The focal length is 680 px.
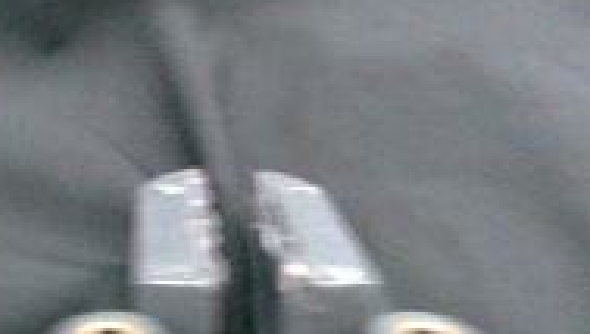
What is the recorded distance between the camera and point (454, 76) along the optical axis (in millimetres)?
162

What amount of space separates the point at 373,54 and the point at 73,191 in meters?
0.079

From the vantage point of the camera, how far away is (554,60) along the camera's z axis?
0.171 m

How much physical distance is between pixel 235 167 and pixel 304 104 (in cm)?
2.7

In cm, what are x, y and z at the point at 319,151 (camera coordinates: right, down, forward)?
(0.4, -0.3, 14.1)

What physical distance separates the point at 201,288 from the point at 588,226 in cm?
8.8

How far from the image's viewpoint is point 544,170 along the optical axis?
0.473 ft

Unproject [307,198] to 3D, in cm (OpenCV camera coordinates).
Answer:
(0.1, 0.5, 10.0)

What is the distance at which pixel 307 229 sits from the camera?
90 mm

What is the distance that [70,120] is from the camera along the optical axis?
14.1cm

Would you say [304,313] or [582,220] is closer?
[304,313]

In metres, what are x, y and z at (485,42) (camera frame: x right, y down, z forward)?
(0.044, -0.030, 0.173)

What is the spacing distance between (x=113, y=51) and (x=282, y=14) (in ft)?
0.137

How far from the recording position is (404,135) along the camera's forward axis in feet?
0.488

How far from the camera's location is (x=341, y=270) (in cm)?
8.0

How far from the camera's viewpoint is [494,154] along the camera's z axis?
0.147 meters

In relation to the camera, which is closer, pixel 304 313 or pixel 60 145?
pixel 304 313

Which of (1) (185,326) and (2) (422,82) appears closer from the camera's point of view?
(1) (185,326)

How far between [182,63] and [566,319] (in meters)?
0.090

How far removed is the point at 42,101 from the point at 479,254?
9.6 cm

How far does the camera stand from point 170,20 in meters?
0.163
